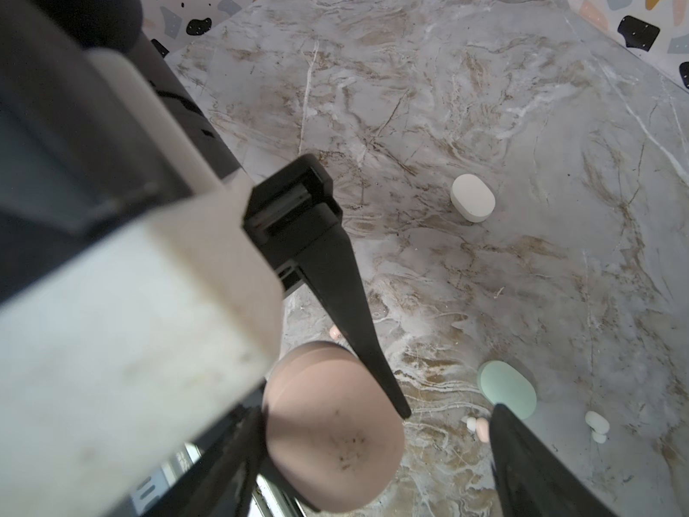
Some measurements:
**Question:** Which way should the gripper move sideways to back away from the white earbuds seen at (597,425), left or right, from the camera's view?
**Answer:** Left.

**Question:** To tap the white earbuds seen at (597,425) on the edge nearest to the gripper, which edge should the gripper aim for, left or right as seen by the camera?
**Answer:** Left.

